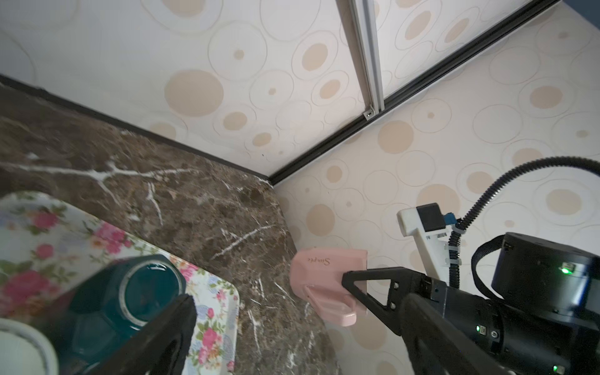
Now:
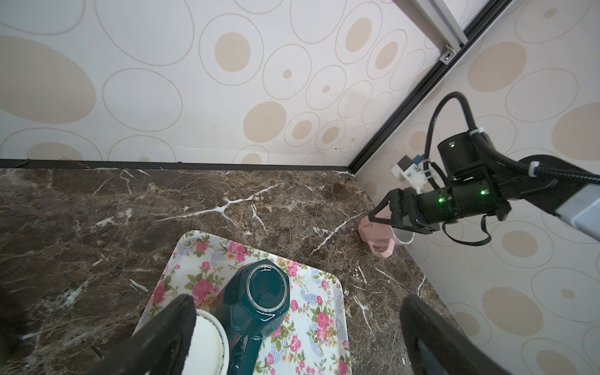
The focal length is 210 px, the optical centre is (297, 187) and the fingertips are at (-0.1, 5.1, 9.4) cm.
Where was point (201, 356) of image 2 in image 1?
out of view
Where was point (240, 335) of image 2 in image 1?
[84, 362]
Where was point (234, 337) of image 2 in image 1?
[70, 364]
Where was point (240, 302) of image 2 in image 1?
[102, 311]
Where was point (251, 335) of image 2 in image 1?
[103, 361]
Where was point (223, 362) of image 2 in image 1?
out of view
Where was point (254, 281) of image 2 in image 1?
[135, 282]
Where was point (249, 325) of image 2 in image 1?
[106, 345]
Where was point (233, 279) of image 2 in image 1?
[96, 276]
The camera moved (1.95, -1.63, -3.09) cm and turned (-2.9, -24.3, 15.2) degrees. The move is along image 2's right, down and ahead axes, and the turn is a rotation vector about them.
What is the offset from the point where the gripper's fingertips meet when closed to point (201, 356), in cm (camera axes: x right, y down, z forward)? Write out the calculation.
In image 1: out of view, so can't triangulate
Depth ~ 19.1 cm
Right of the camera ~ -8.8 cm
Down from the camera ~ 14.3 cm
Offset = (right, down, depth) - fingertips = (-8.8, 14.3, 19.1) - (-0.1, 5.1, 9.4) = (-8.7, 9.2, 9.7) cm
Between the fingers? no
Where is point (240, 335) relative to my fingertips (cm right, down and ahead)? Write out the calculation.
In image 1: (84, 362)
Lens distortion: small, but non-square pixels can throw off triangulation
Depth ~ 21.7 cm
Right of the camera ~ -5.9 cm
Down from the camera ~ 14.3 cm
Offset = (right, down, depth) - fingertips = (-5.9, 14.3, 21.7) - (-0.1, 5.1, 9.4) = (-5.8, 9.2, 12.3) cm
Between the fingers? no
